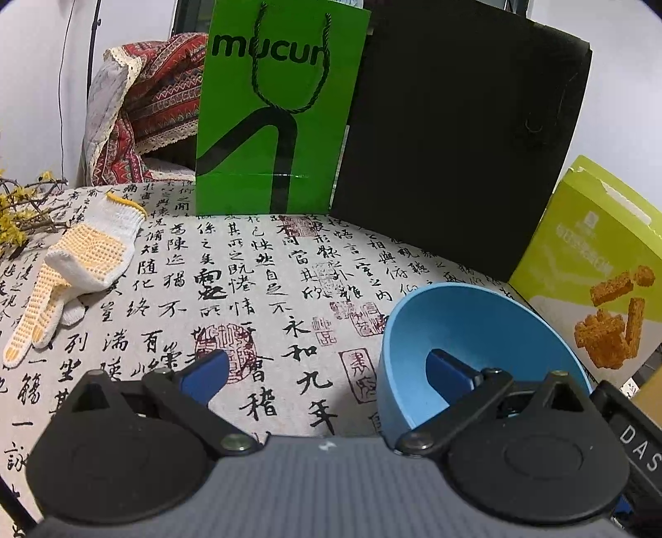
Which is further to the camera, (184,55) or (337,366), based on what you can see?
(184,55)

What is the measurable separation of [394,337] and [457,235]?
9.56 inches

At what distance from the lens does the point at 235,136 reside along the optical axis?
31.0cm

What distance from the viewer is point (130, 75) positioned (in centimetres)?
50.6

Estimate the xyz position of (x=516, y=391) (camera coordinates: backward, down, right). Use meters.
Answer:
(-0.085, 0.039, 0.063)

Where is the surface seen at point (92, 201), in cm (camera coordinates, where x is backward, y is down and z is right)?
(-33.4, -10.3, -33.3)

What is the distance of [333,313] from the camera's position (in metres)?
0.264

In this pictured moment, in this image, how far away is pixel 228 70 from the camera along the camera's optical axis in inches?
10.15

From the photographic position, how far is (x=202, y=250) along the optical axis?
29.7cm

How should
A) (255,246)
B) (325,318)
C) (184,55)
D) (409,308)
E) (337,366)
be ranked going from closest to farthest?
(409,308)
(337,366)
(325,318)
(255,246)
(184,55)

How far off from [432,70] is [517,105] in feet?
0.337

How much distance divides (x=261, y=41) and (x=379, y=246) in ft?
0.900

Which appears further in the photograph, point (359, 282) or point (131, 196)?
point (131, 196)

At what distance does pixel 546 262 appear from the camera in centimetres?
31.1

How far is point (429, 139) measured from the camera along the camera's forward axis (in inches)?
12.44

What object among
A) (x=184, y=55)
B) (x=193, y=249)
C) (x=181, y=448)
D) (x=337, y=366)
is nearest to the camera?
(x=181, y=448)

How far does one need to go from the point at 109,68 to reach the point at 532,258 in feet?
3.502

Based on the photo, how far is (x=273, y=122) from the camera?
12.31 inches

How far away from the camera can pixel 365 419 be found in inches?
7.38

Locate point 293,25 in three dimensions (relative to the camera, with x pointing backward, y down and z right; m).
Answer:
(-0.244, -0.261, -0.037)

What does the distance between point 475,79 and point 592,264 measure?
244 mm

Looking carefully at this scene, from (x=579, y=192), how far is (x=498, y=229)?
0.118 m

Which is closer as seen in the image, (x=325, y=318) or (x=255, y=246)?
(x=325, y=318)
